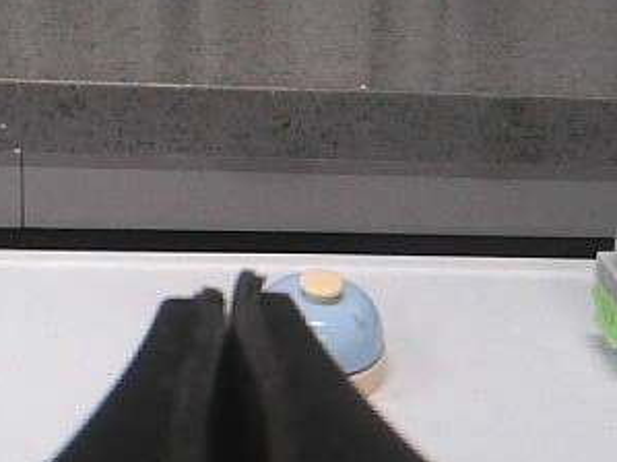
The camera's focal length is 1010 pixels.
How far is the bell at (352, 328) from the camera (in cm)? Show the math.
True span ≈ 5.3 cm
Endpoints: (302, 273), (383, 363)
Apparent span = √((383 - 302)² + (363 - 273)²) = 121 px
Depth = focal length · true span / apparent span = 1010 · 5.3 / 121 = 44.2 cm
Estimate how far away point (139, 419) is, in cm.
9.0
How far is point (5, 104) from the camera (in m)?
0.503
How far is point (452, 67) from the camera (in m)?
0.558
